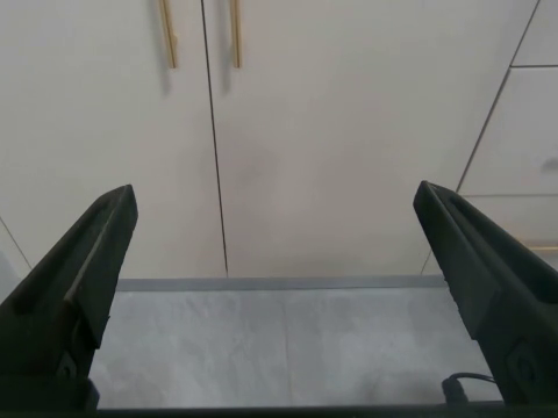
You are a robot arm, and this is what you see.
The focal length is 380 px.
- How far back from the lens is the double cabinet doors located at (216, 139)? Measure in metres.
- 0.560 metres
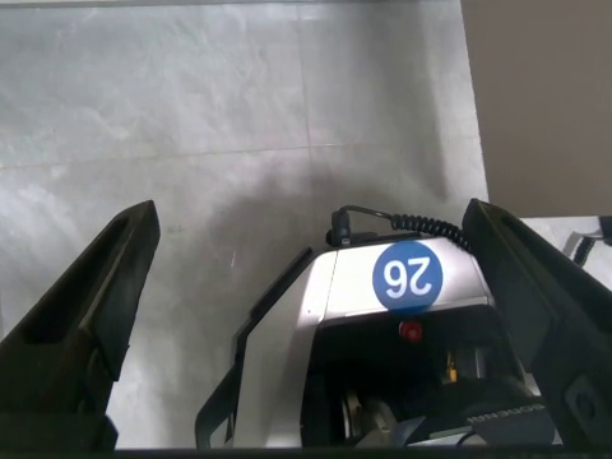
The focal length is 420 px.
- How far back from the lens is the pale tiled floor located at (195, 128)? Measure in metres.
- 0.723 metres
